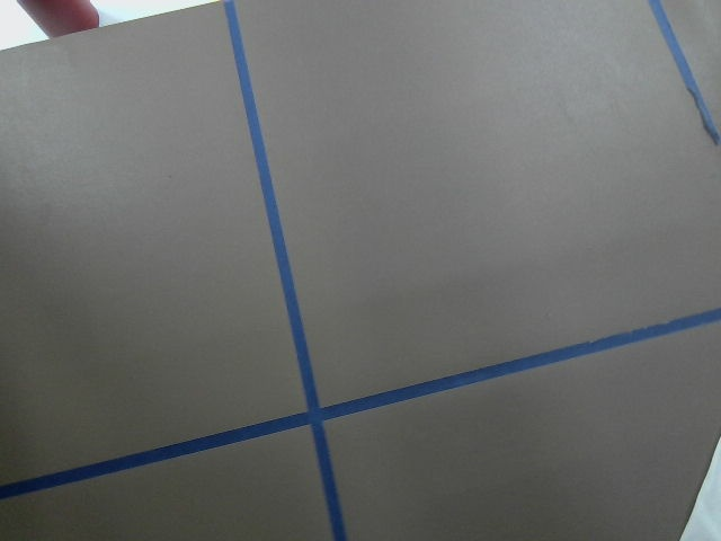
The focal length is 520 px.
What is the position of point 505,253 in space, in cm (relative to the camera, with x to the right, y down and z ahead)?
(12.4, -1.8, 45.0)

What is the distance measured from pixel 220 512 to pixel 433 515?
16.5cm

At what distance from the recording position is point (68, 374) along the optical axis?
0.431 metres

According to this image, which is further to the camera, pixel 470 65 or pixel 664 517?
pixel 470 65

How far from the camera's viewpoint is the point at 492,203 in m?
0.461

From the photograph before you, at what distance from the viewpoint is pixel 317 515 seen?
40.5 cm

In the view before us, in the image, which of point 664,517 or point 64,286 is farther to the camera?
point 64,286

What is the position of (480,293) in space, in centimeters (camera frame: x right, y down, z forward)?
(10.1, 1.7, 44.3)

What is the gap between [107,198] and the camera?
0.465m

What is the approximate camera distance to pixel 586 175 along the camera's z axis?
0.465 meters

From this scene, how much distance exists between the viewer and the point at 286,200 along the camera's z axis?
46.3cm

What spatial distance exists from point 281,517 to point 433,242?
0.253m

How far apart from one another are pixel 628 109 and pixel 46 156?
53.2 cm

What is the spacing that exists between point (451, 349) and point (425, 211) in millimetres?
122

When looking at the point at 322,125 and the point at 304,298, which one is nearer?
the point at 304,298

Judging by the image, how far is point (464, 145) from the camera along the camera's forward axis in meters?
0.473

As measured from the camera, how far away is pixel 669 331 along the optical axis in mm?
434

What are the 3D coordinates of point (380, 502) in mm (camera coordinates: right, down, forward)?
(15, 177, 407)

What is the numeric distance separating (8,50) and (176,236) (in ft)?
0.853

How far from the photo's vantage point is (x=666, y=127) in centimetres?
47.4

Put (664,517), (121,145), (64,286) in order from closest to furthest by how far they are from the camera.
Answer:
(664,517)
(64,286)
(121,145)

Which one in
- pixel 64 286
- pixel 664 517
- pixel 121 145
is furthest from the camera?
pixel 121 145

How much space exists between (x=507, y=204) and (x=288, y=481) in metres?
0.295
